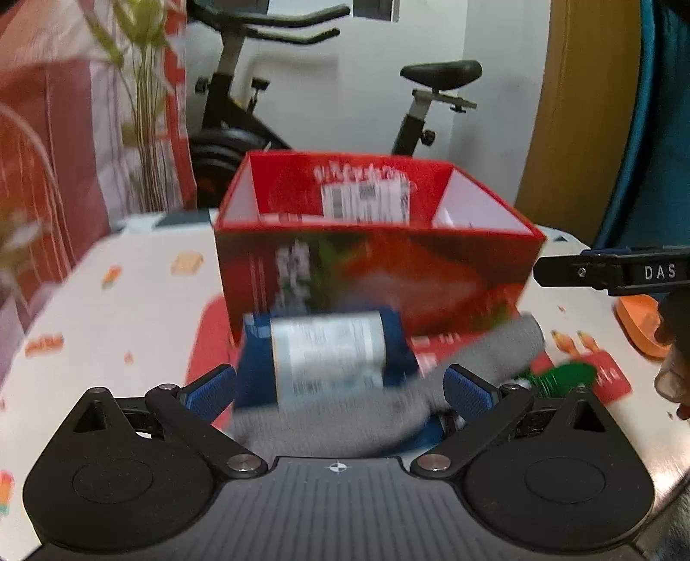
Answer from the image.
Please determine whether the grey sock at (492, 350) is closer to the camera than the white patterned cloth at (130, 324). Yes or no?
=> Yes.
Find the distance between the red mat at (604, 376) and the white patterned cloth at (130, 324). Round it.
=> 0.56 metres.
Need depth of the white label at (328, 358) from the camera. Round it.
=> 0.25 metres.
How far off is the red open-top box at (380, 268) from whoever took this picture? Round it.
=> 0.26 metres.
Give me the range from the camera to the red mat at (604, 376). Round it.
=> 0.28 metres.
